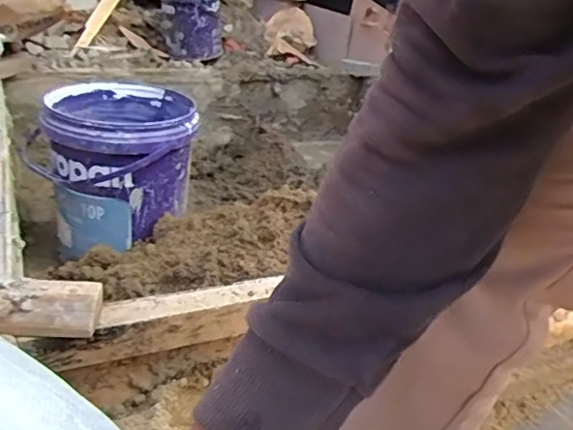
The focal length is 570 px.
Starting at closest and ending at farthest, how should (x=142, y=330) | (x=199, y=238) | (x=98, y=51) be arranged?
(x=142, y=330)
(x=199, y=238)
(x=98, y=51)

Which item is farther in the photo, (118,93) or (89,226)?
(118,93)

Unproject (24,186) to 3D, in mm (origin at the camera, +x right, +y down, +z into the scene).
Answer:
(-685, -75, 1484)

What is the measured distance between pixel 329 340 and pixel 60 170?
968 mm

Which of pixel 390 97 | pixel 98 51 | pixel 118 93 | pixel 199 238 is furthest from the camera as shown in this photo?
pixel 98 51

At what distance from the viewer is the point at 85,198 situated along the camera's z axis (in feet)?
3.585

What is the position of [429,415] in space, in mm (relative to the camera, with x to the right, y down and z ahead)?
(105, 148, 421)

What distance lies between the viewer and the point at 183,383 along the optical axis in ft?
2.348

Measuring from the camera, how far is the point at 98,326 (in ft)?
2.032

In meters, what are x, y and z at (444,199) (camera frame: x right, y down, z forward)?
(0.069, -0.007, 0.249)

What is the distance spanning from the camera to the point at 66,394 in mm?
428

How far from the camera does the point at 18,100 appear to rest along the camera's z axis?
1.519 m

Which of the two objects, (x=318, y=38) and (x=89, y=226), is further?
(x=318, y=38)

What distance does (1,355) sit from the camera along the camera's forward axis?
1.432 feet

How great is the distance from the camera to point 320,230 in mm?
269

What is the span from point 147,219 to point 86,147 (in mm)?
197

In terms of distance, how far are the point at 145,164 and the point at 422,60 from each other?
0.889 meters

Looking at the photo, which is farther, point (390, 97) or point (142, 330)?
point (142, 330)

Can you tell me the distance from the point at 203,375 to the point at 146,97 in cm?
76.7

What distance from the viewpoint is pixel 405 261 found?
25.1cm

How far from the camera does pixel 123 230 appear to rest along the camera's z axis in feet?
3.732

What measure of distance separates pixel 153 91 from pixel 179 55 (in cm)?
53.1

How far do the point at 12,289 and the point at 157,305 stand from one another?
0.512ft
